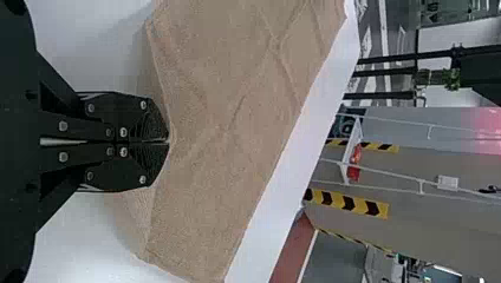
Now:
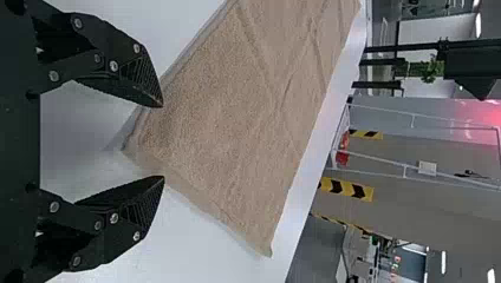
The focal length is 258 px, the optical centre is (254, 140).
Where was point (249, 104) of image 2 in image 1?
[180, 129]
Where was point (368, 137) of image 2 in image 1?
[382, 150]
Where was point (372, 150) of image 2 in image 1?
[387, 164]
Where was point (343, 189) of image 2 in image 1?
[356, 205]
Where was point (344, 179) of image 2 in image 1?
[356, 196]
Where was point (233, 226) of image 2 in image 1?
[164, 263]
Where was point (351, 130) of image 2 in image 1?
[363, 143]
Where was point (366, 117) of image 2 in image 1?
[379, 129]
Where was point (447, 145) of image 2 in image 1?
[469, 158]
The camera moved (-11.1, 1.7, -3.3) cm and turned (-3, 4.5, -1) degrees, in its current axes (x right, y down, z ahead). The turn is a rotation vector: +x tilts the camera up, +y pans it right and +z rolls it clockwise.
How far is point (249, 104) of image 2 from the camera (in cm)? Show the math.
Same point in image 1: (180, 129)
Lens distortion: small
Without the rotation = (180, 129) rotated by (3, -4.5, 1) degrees = (158, 113)
Shift in x = 158 - 249 = -91 px
Pixels from centre = 158 - 254 = -96 px
Depth = (focal length * move right - pixels from centre * move ahead) / shift = (258 * (-11.1) - (-96) * (-3.3)) / (-91) = (-2863.8 - 316.8) / (-91) = -3180.6 / (-91) = 35.0 cm
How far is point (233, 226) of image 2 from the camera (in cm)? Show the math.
Same point in image 1: (164, 263)
Lens distortion: small
Without the rotation = (164, 263) rotated by (3, -4.5, 1) degrees = (141, 249)
Shift in x = 141 - 233 = -92 px
Pixels from centre = 141 - 254 = -113 px
Depth = (focal length * move right - pixels from centre * move ahead) / shift = (258 * (-11.1) - (-113) * (-3.3)) / (-92) = (-2863.8 - 372.9) / (-92) = -3236.7 / (-92) = 35.2 cm
